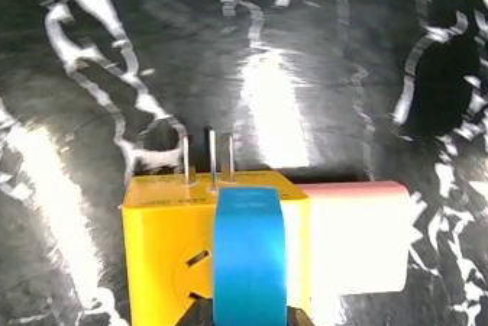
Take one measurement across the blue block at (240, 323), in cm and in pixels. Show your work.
Actual size ≈ 1.5 cm
Opposite edges: (215, 323), (285, 323)
Size in the image = 285 - 215 = 70 px
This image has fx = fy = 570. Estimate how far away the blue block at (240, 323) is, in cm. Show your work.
Distance = focal length × actual size / size in the image = 570 × 1.5 / 70 = 12.2 cm
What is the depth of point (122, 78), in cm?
21.7
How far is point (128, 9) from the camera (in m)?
0.211
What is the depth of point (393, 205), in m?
0.206
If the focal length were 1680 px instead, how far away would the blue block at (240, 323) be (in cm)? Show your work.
Distance = focal length × actual size / size in the image = 1680 × 1.5 / 70 = 36.0 cm
